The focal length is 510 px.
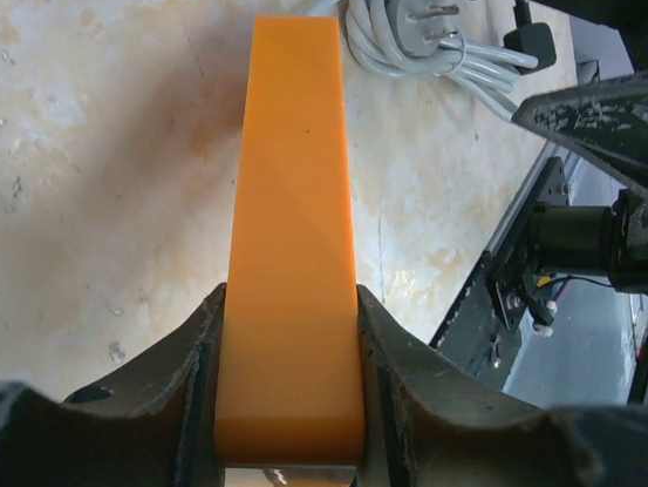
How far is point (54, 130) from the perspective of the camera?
156 millimetres

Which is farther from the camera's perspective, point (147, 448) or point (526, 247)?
point (526, 247)

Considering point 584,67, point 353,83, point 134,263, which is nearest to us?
point 134,263

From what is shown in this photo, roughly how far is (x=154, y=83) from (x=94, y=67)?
0.076ft

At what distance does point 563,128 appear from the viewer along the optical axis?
0.595 feet

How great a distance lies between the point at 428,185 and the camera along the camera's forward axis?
1.128ft

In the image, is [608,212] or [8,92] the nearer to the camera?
[8,92]

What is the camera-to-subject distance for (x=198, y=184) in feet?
0.66

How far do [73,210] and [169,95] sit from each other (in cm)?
5.7

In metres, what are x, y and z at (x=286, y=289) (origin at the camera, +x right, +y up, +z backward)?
(-0.009, -0.010, -0.117)

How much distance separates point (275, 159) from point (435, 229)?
0.766ft

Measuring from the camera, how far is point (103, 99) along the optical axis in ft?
0.55

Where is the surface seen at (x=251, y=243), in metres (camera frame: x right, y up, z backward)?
(-0.018, 0.000, -0.123)

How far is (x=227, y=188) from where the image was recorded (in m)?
0.21

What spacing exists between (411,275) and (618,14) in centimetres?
17.7

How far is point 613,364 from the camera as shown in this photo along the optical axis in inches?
32.27

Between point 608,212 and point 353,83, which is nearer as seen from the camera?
point 353,83

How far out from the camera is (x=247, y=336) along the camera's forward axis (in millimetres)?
109

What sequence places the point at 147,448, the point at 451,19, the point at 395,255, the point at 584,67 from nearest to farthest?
the point at 147,448 → the point at 395,255 → the point at 451,19 → the point at 584,67

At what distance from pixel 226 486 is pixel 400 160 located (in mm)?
239

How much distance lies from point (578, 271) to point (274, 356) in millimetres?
416

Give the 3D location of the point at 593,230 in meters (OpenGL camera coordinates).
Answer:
(0.225, 0.011, -0.437)

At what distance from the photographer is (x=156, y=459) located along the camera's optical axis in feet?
0.20
